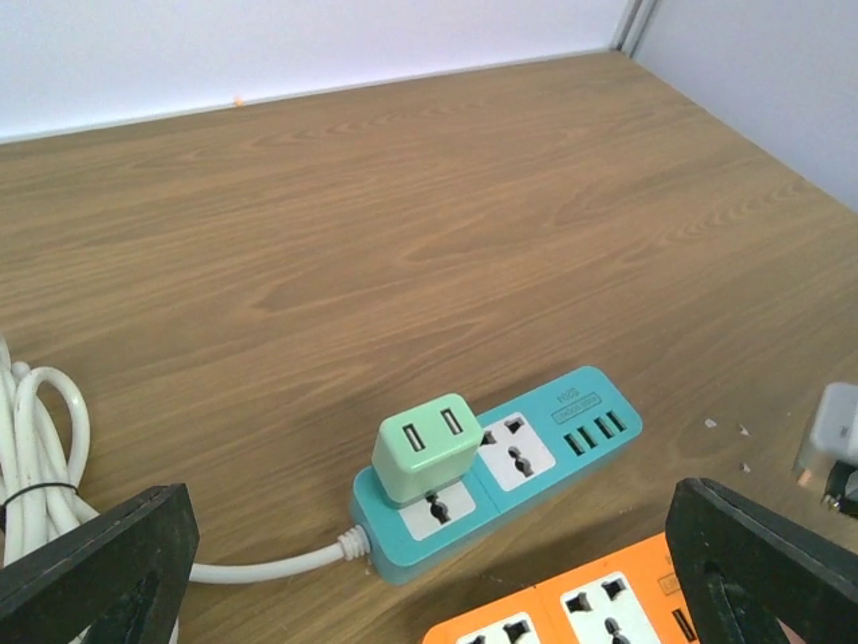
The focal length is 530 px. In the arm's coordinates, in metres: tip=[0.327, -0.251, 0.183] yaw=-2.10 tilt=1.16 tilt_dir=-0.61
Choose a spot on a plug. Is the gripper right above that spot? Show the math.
Plug: pixel (424, 450)
Going straight down, the gripper lands: below the picture
Offset right in the picture ≈ 0.014 m
Offset up in the picture ≈ 0.064 m
Picture right, in the arm's axes = (cos(yaw), sin(yaw)) = (cos(-2.10), sin(-2.10)) = (-0.505, -0.863)
Picture up, in the arm's axes = (-sin(yaw), cos(yaw)) = (0.863, -0.505)
Move = offset right * picture right + offset up * picture up = 0.014 * (-0.505, -0.863) + 0.064 * (0.863, -0.505) = (0.048, -0.044) m
Target = tip + move = (0.327, -0.251) + (0.048, -0.044) = (0.375, -0.295) m
Distance to move = sqrt(0.048^2 + (-0.044)^2) = 0.065 m
Lined up (within 0.02 m)? 0.065 >= 0.02, so no
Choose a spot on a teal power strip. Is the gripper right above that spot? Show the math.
Teal power strip: pixel (561, 430)
Going straight down, the gripper lands: below the picture
Offset right in the picture ≈ 0.094 m
Offset up in the picture ≈ 0.103 m
Picture right, in the arm's axes = (cos(yaw), sin(yaw)) = (cos(-2.10), sin(-2.10)) = (-0.505, -0.863)
Picture up, in the arm's axes = (-sin(yaw), cos(yaw)) = (0.863, -0.505)
Move = offset right * picture right + offset up * picture up = 0.094 * (-0.505, -0.863) + 0.103 * (0.863, -0.505) = (0.041, -0.133) m
Target = tip + move = (0.327, -0.251) + (0.041, -0.133) = (0.368, -0.384) m
Distance to move = sqrt(0.041^2 + (-0.133)^2) = 0.139 m
Lined up (within 0.02 m)? 0.139 >= 0.02, so no
